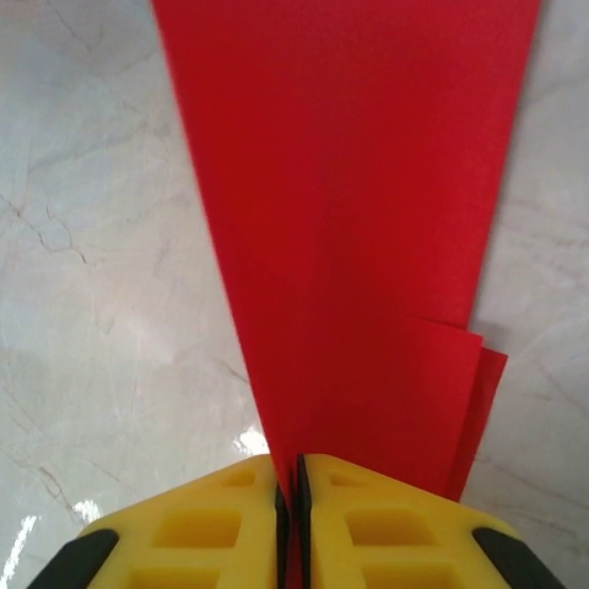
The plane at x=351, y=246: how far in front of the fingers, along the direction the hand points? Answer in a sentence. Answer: Counting only the direction the gripper points, the plane at x=351, y=246 is ahead of the jaw tips by 0.028 m.
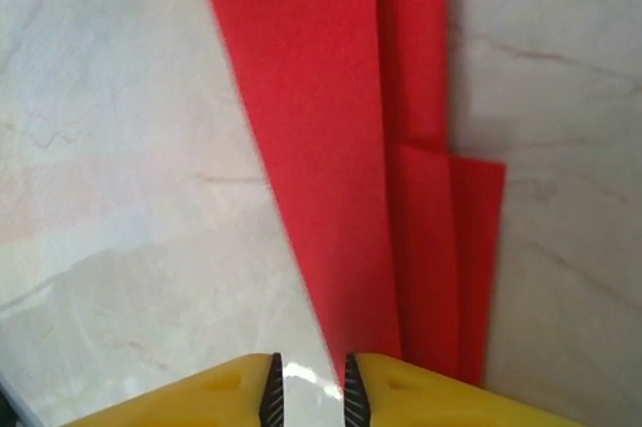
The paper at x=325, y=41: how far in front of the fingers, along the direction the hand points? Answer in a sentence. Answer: Counting only the direction the gripper points, the paper at x=325, y=41 is ahead of the jaw tips by 0.023 m.
